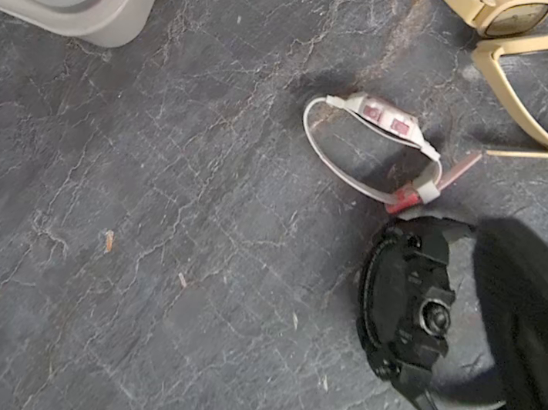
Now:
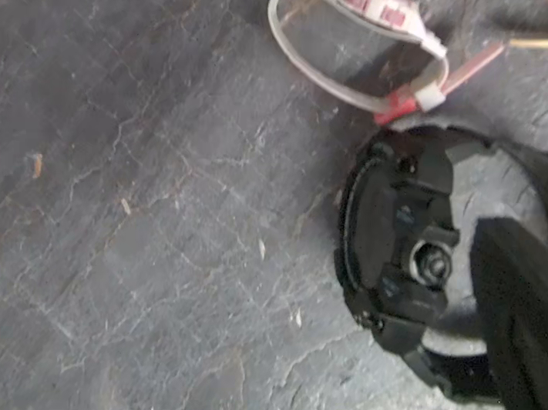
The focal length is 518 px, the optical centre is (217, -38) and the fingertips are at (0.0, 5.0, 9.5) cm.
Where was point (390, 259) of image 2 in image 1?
[403, 314]
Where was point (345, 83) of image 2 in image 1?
[361, 180]
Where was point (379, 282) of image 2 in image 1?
[396, 334]
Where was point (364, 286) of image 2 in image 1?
[383, 342]
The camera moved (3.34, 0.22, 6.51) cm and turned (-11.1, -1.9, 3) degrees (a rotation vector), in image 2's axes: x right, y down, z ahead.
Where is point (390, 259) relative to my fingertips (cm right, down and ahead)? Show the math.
Same point in image 1: (403, 314)
Lens distortion: small, but non-square pixels can throw off triangulation
Depth ~ 14.5 cm
Right of the camera ~ 4.8 cm
Down from the camera ~ 7.8 cm
From the fingertips = (right, down, depth) - fingertips = (4.8, 7.8, 14.5) - (0.0, 5.0, 9.5) = (4.8, 2.8, 5.0) cm
Is that point where the fingertips would close? no
